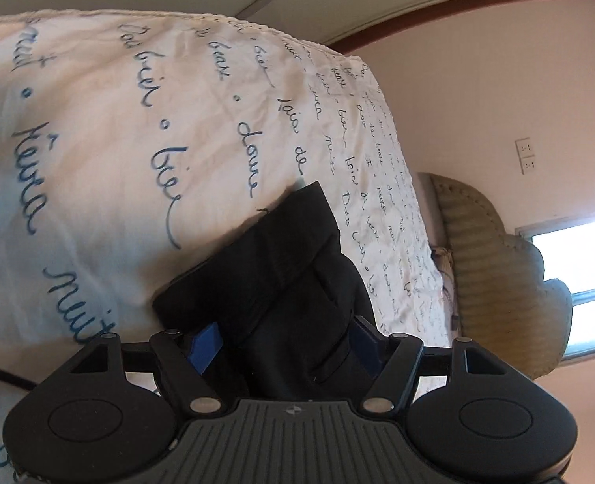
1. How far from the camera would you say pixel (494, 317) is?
142.1 centimeters
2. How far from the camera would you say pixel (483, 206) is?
125.1 centimeters
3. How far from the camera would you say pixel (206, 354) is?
10.8 centimeters
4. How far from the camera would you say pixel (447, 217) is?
135.7 centimeters
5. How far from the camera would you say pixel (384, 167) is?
45.6 centimeters
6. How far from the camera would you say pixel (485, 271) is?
135.9 centimeters
